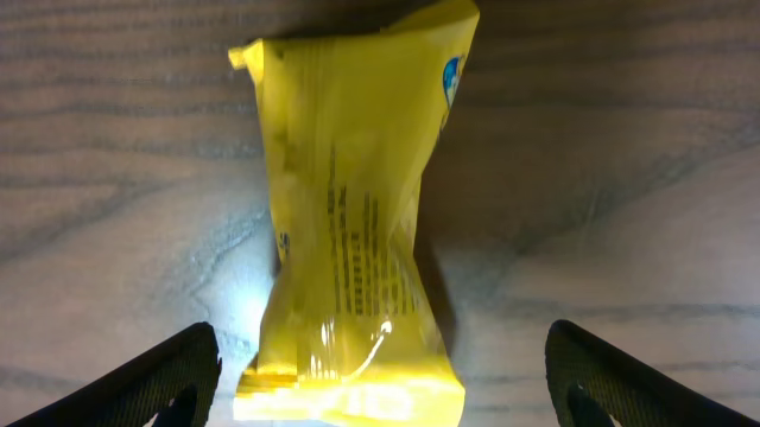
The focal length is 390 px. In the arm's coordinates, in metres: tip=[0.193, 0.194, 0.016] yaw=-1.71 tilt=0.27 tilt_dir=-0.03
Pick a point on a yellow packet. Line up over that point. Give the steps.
Yellow packet: at (349, 368)
Going straight down, the gripper lands at: (375, 352)
Gap right in the image ≈ -0.007 m
Gap up in the image ≈ -0.003 m
Image right, in the arm's axes = (cos(yaw), sin(yaw)) = (cos(-1.71), sin(-1.71)) = (-0.139, -0.990)
Image up, in the arm's axes = (-sin(yaw), cos(yaw)) = (0.990, -0.139)
Move = gap right × image right + gap up × image up = -0.007 × (-0.139, -0.990) + (-0.003) × (0.990, -0.139) = (-0.002, 0.007) m
Target = tip + move = (0.193, 0.194) + (-0.002, 0.007) = (0.191, 0.201) m
Length of the move = √((-0.002)² + 0.007²) = 0.007 m
Lined up already (within 0.02 m)? 0.007 < 0.02, so yes
